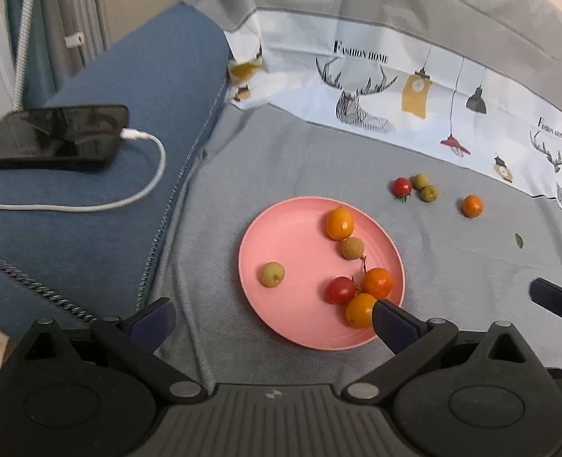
Q: Which is nearer to the camera, would you say: the phone near [56, 137] or the spot at pixel [273, 78]?
A: phone near [56, 137]
Q: What's the depth to the spot at pixel [257, 9] in cm? Leave out the unit.
A: 47.6
Q: Estimate depth: the spot at pixel [226, 289]. Answer in cm. Leave out the unit.
A: 31.8
Q: Tell me the distance from the viewpoint to the spot at pixel [361, 405]. Answer in cm. Leave out the unit.
A: 5.5
Q: So how far away from us is the spot at pixel [135, 172] in this picture in cm? Leave out the unit.
A: 24.1
Q: From the camera's point of view, how much farther is the spot at pixel [504, 90] than the spot at pixel [388, 221] in cm? Leave out the unit.
A: 11.6
